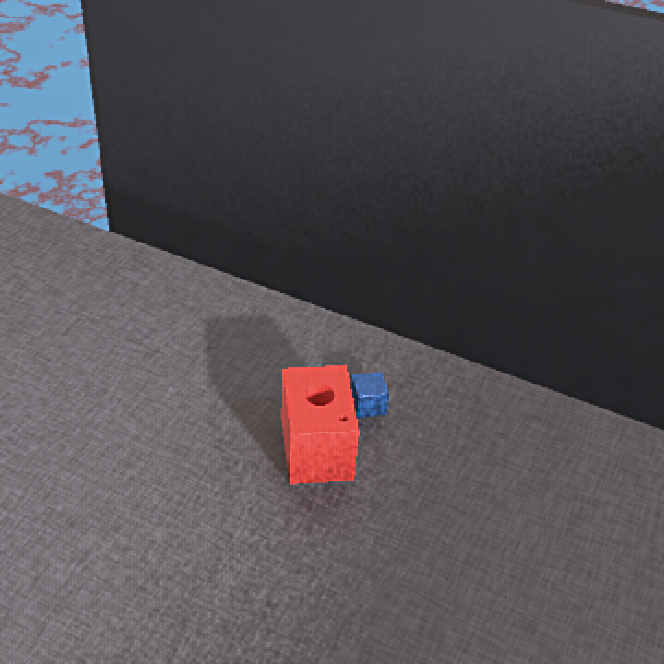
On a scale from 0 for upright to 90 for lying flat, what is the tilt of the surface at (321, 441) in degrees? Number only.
2
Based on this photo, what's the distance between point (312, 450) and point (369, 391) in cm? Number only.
10
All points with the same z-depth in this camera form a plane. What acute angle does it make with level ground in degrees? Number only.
47
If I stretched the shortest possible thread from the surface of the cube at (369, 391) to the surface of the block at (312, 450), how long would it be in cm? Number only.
1
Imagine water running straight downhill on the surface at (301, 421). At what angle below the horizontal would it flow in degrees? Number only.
0
